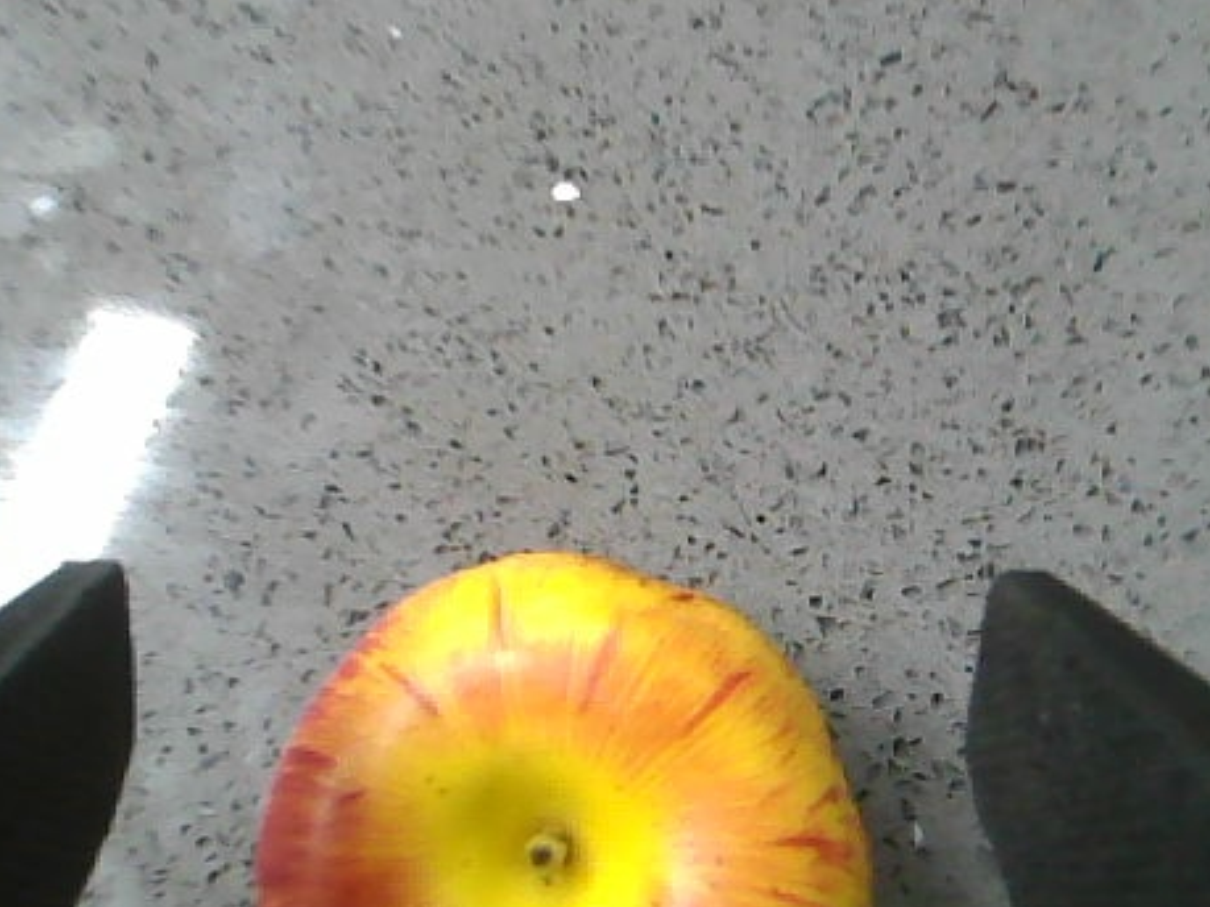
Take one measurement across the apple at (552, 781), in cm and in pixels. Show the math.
Actual size ≈ 6.4 cm
Endpoints: (275, 781), (844, 781)
Size in pixels = 844 - 275 = 569 px
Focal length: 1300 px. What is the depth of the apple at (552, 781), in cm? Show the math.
Distance from the camera = focal length · actual size / size in pixels = 1300 · 6.4 / 569 = 14.6 cm
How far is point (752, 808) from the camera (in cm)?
13.8
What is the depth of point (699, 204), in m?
0.238
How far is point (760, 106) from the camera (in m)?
0.246
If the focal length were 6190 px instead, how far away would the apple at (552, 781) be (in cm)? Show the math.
Distance from the camera = focal length · actual size / size in pixels = 6190 · 6.4 / 569 = 69.6 cm
